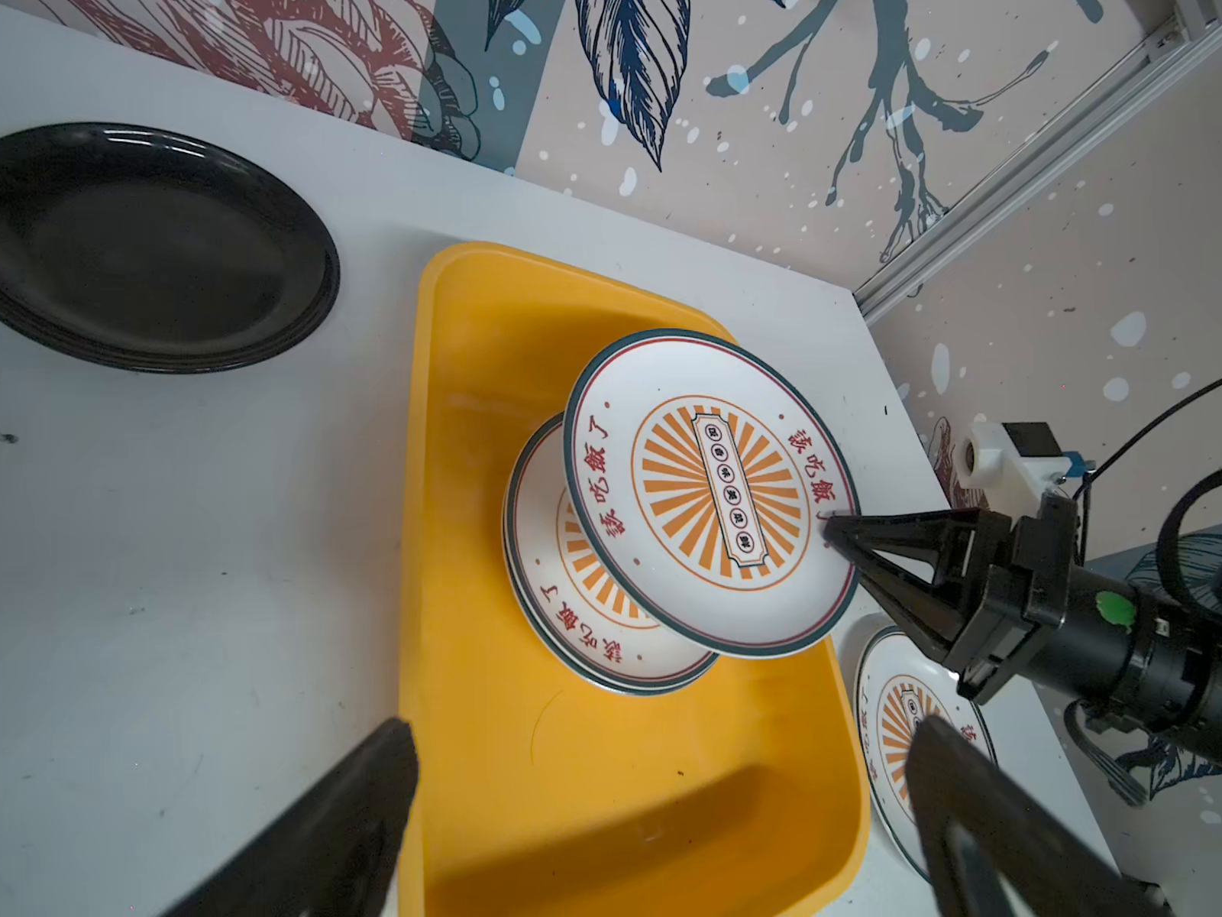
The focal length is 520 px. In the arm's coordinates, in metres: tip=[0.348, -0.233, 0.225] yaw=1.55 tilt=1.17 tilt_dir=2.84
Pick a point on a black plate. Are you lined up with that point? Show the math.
Black plate: pixel (120, 237)
Going straight down, the gripper lands at: (411, 795)
Offset right in the image ≈ -0.207 m
Offset up in the image ≈ 0.226 m
Image right, in the arm's axes = (cos(yaw), sin(yaw)) = (cos(1.55), sin(1.55)) = (0.021, 1.000)
Image up, in the arm's axes = (-sin(yaw), cos(yaw)) = (-1.000, 0.021)
Move = offset right * image right + offset up * image up = -0.207 * (0.021, 1.000) + 0.226 * (-1.000, 0.021) = (-0.230, -0.202) m
Goal = tip + move = (0.348, -0.233) + (-0.230, -0.202) = (0.118, -0.435) m
Distance to move = sqrt((-0.230)^2 + (-0.202)^2) = 0.306 m
Lined up (within 0.02 m)? 0.306 >= 0.02, so no
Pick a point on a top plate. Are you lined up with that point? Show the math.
Top plate: pixel (705, 466)
Going straight down, the gripper lands at: (411, 795)
Offset right in the image ≈ 0.093 m
Offset up in the image ≈ 0.142 m
Image right, in the arm's axes = (cos(yaw), sin(yaw)) = (cos(1.55), sin(1.55)) = (0.021, 1.000)
Image up, in the arm's axes = (-sin(yaw), cos(yaw)) = (-1.000, 0.021)
Move = offset right * image right + offset up * image up = 0.093 * (0.021, 1.000) + 0.142 * (-1.000, 0.021) = (-0.140, 0.096) m
Goal = tip + move = (0.348, -0.233) + (-0.140, 0.096) = (0.208, -0.137) m
Distance to move = sqrt((-0.140)^2 + 0.096^2) = 0.170 m
Lined up (within 0.02 m)? 0.170 >= 0.02, so no
